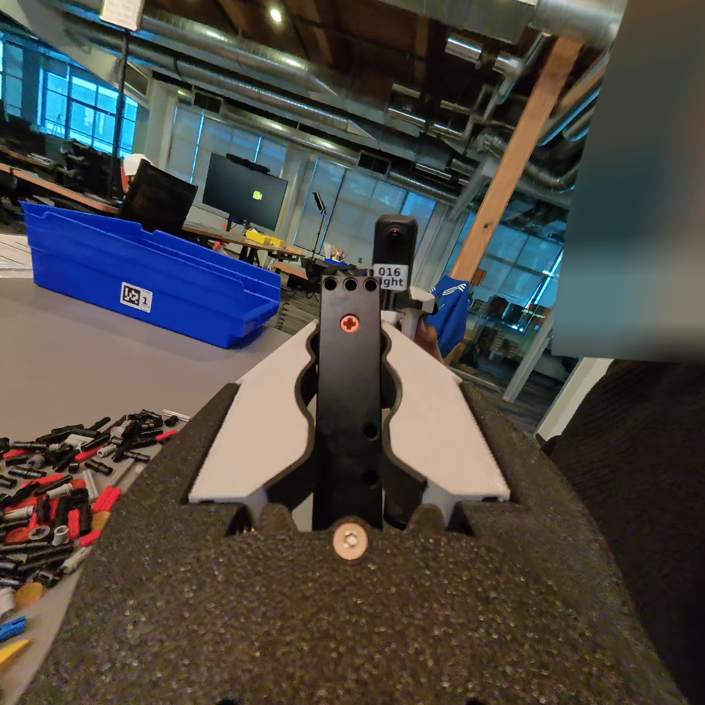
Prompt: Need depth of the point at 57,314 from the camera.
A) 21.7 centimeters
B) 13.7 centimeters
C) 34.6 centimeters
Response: C)

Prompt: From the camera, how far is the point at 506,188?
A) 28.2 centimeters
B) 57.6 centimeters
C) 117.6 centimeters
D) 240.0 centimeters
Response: D)

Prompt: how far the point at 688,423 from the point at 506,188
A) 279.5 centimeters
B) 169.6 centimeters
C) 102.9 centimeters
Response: A)

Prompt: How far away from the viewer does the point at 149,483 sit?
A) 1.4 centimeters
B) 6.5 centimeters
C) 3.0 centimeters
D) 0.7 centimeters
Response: B)

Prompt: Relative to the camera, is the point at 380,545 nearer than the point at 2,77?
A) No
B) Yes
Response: B)

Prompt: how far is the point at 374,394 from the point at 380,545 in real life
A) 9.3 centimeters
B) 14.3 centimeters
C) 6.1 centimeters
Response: C)

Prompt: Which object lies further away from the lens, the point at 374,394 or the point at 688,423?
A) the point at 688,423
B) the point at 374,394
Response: A)

